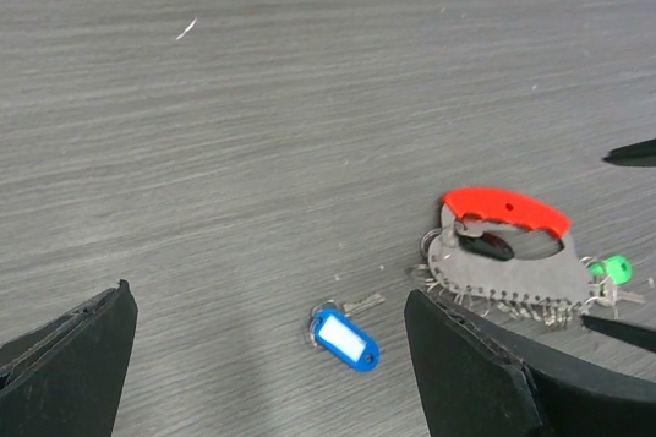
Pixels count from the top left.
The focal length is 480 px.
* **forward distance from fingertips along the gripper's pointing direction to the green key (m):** 0.148
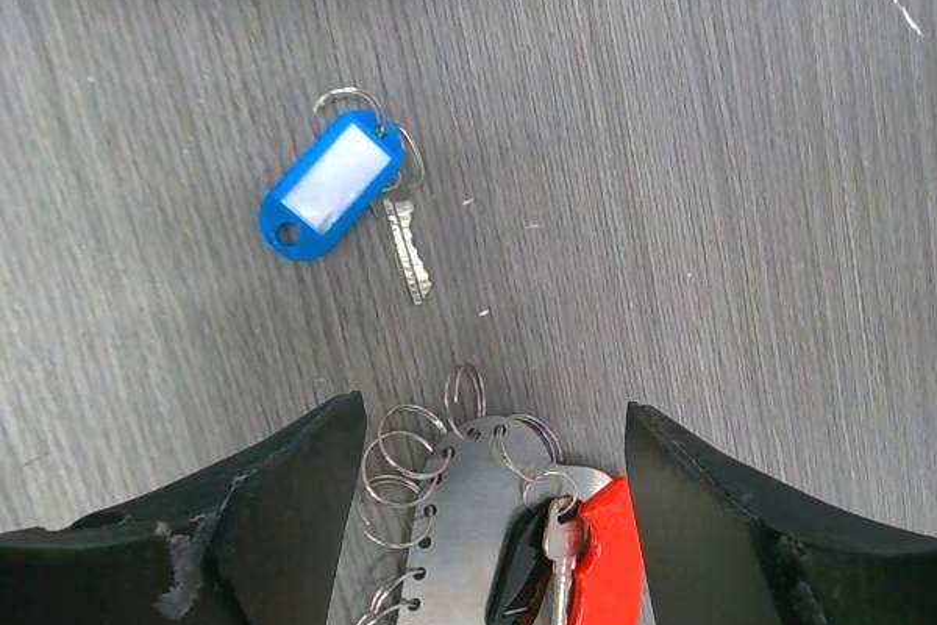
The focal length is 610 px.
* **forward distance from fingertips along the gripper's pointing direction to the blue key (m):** 0.065
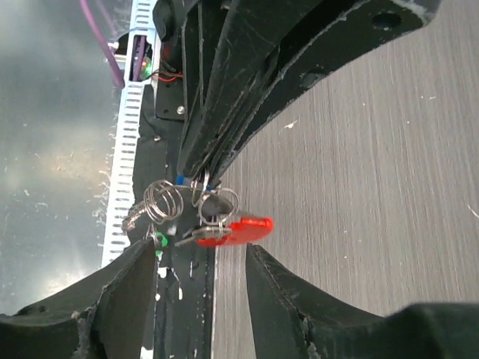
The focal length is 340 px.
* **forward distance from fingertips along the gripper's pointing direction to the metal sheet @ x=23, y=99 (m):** 0.315
